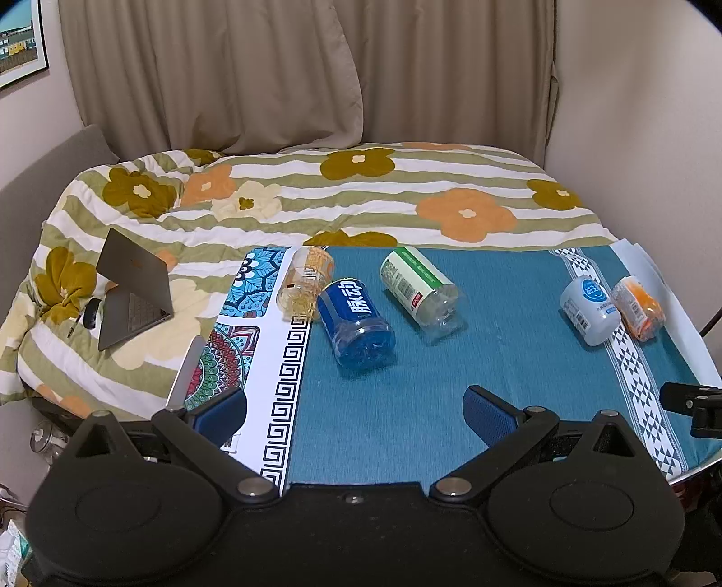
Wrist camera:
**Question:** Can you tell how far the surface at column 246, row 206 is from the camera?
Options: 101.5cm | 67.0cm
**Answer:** 101.5cm

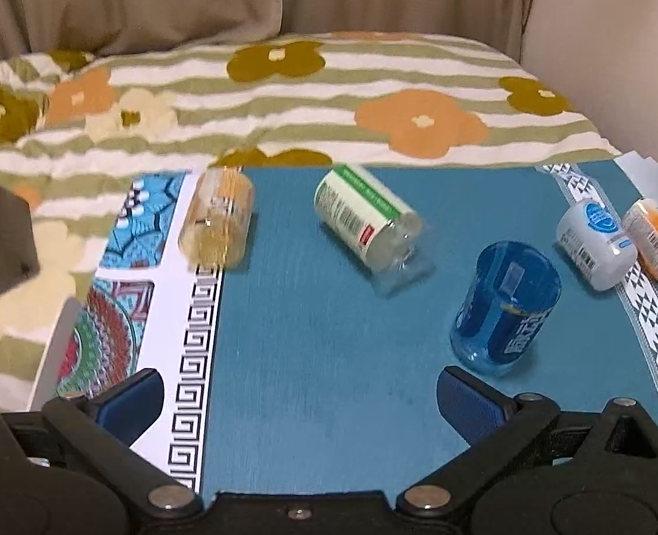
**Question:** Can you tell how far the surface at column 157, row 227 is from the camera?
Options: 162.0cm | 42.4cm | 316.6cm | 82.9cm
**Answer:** 42.4cm

